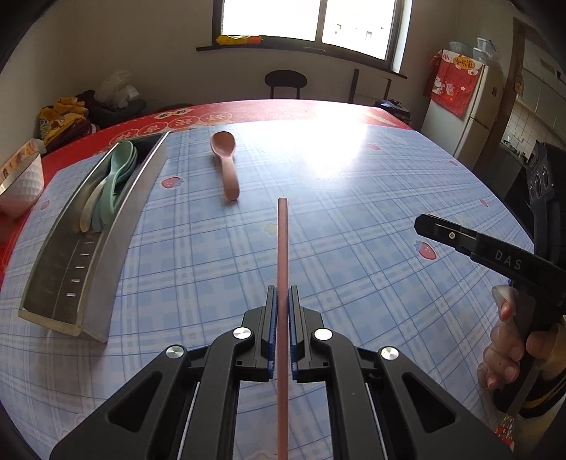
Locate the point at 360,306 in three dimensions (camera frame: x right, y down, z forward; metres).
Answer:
(0.060, 0.055, 0.153)

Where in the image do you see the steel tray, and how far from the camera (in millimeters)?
(117,233), 143 millimeters

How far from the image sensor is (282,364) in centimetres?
10.1

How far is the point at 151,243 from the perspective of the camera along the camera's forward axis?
0.176m

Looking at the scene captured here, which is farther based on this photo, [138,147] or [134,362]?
[138,147]

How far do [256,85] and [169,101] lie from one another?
20.24 inches

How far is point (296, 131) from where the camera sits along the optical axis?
14.58 inches

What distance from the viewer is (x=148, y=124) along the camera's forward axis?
1.290 feet

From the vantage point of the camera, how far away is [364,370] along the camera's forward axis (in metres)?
0.063

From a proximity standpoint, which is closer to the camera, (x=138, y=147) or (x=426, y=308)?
(x=426, y=308)

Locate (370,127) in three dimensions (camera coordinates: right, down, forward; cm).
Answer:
(22.0, -26.5, 45.7)

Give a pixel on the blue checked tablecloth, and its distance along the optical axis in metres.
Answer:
(371,247), 0.194 metres

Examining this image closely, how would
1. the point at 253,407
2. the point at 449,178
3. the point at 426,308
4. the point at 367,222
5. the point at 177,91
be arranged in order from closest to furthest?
the point at 253,407 → the point at 426,308 → the point at 367,222 → the point at 449,178 → the point at 177,91

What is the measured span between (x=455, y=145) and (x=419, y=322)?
1.829 m

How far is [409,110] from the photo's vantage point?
1463 millimetres

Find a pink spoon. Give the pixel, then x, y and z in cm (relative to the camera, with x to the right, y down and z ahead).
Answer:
[226,163], at (-6.3, -8.3, 23.7)

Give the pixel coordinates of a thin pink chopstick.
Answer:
(283, 243)

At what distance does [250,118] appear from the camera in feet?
1.344

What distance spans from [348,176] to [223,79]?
1141 millimetres

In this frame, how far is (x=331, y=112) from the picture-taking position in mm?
501

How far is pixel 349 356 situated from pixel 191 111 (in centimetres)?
57.1
